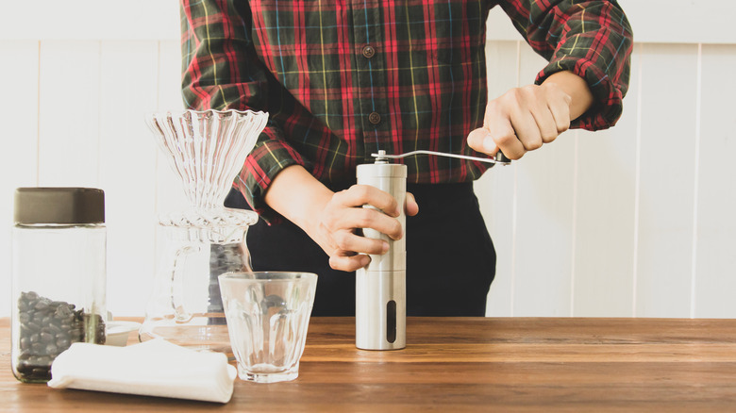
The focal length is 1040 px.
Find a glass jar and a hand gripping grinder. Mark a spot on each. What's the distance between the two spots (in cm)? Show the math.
Glass jar: at (57, 276), depth ~ 88.3 cm
Hand gripping grinder: at (383, 270), depth ~ 101.4 cm
Gap in the image plane ~ 27.8 cm
Depth gap = 101.4 - 88.3 = 13.1 cm
Distance = sqrt(gap in the image plane**2 + depth gap**2) = sqrt(27.8**2 + 13.1**2) = 30.7 cm
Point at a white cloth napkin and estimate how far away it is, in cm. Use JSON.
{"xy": [144, 371], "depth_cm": 82.3}
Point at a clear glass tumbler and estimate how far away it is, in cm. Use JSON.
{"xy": [268, 322], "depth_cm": 87.9}
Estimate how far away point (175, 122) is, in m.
0.969
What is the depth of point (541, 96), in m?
1.057
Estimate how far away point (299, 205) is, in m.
1.269
